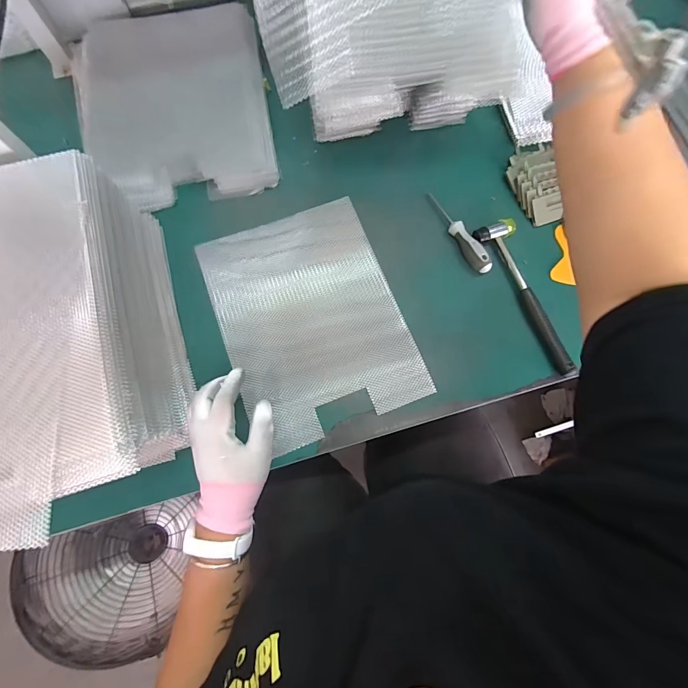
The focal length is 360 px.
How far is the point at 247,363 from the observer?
1.613 ft

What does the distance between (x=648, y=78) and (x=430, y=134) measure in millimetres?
469

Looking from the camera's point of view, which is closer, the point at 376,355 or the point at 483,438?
the point at 376,355

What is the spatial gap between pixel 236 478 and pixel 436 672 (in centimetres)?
23.7

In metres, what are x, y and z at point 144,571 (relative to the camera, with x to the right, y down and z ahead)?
(-0.449, 0.512, 0.817)

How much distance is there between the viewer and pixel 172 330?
490mm

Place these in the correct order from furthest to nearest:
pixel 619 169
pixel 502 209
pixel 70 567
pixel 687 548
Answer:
pixel 70 567
pixel 502 209
pixel 619 169
pixel 687 548

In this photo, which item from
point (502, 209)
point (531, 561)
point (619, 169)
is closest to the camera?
point (531, 561)

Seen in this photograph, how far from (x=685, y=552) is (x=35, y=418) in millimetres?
638

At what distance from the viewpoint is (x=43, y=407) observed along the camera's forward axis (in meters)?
0.48

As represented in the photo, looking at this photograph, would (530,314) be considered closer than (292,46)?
No

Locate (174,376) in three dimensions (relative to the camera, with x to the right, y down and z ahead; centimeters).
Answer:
(-21.4, 4.1, 46.1)

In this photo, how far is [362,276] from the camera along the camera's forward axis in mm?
542

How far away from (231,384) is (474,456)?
0.44 m

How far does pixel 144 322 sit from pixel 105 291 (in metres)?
0.07

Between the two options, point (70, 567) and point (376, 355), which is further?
point (70, 567)

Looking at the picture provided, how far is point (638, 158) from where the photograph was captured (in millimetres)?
291

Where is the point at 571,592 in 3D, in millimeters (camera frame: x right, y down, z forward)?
(124, 135, 198)

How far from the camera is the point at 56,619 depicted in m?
0.73

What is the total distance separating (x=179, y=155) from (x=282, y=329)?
1.004 ft

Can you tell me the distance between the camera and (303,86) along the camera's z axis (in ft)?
1.19

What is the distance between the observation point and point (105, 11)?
2.031 ft

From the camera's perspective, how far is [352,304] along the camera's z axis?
21.14 inches
